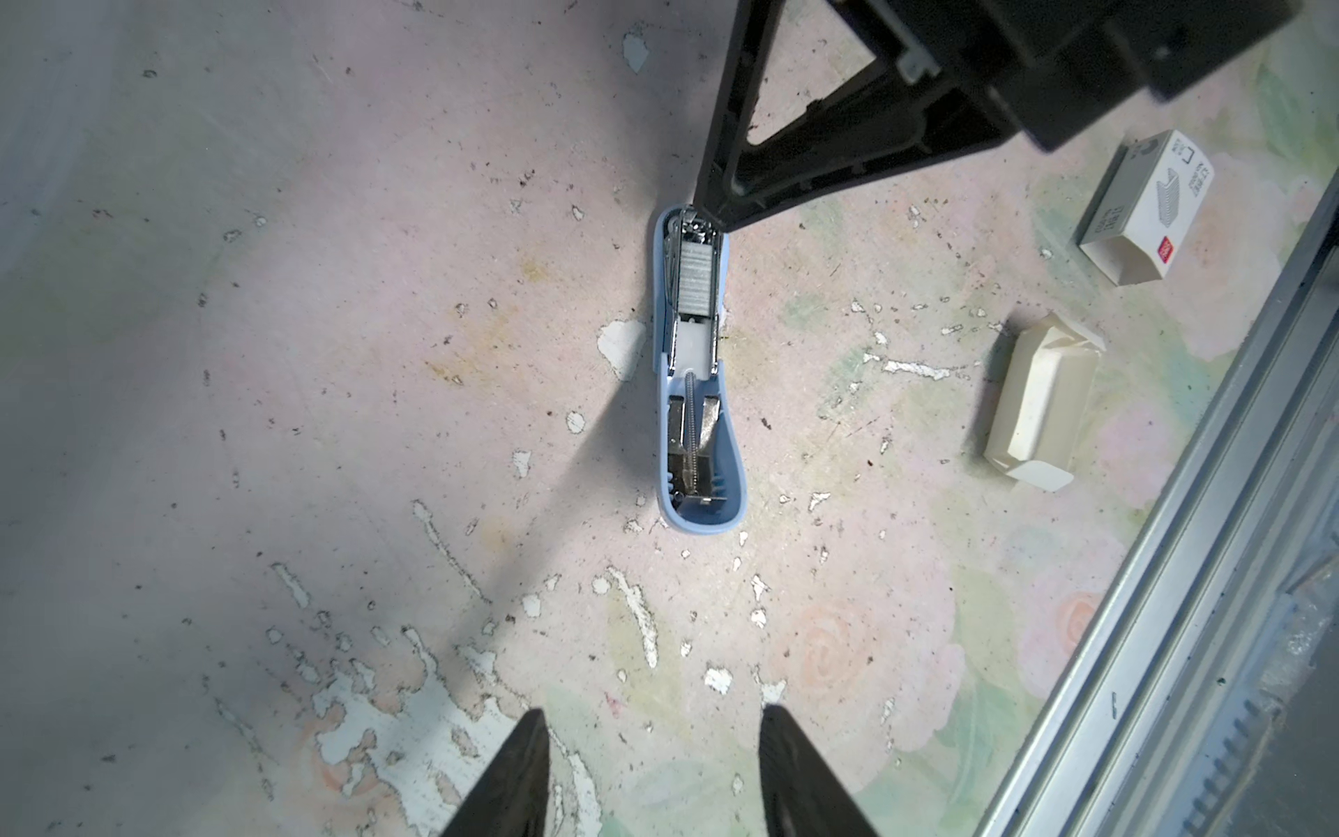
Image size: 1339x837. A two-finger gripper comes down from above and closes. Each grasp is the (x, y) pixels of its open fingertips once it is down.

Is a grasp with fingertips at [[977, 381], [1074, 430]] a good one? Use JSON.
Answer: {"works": true}

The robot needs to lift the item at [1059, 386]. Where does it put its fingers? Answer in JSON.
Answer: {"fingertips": [[999, 506], [1054, 306]]}

